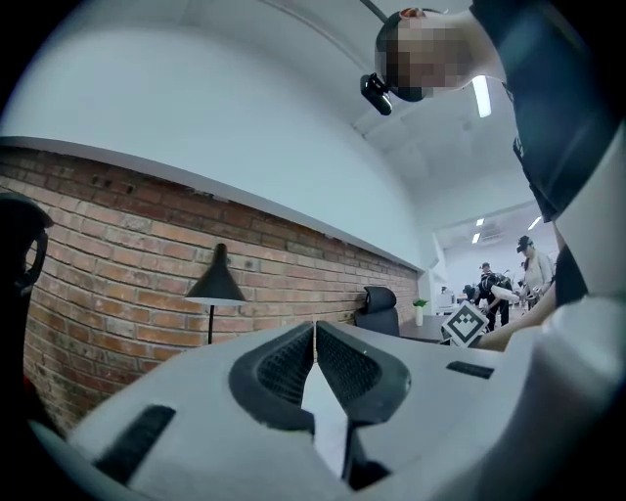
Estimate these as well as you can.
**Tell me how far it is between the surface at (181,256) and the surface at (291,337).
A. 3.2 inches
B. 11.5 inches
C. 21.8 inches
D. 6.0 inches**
C.

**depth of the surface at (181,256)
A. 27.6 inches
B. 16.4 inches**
B.

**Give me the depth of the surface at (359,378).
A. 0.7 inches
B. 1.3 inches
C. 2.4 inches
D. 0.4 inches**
C.

